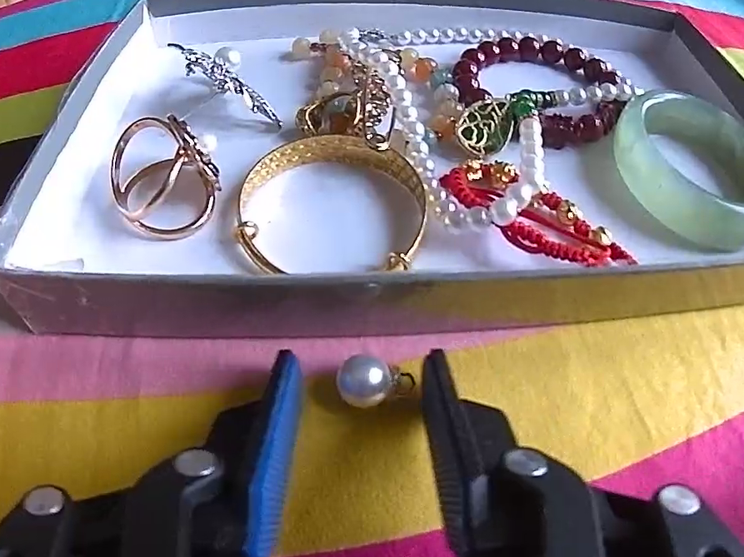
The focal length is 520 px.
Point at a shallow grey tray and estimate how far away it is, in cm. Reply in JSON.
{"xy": [446, 296], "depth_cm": 12.4}
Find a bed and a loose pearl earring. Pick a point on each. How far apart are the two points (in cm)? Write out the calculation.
Bed: at (739, 410), depth ~ 12.2 cm
Loose pearl earring: at (365, 380), depth ~ 12.1 cm
Difference across the image ~ 11.8 cm
Depth difference = 12.2 - 12.1 = 0.1 cm
Distance = sqrt(difference across the image**2 + depth difference**2) = sqrt(11.8**2 + 0.1**2) = 11.8 cm
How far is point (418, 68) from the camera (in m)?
0.21
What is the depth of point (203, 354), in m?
0.14
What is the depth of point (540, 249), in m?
0.15
